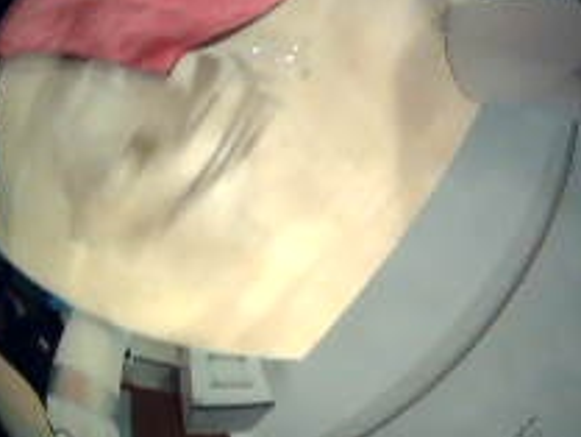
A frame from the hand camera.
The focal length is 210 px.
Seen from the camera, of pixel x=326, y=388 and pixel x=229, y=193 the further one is pixel x=326, y=388.
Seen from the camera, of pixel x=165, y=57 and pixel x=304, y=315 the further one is pixel x=304, y=315.
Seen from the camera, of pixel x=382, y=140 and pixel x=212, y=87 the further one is pixel x=382, y=140.
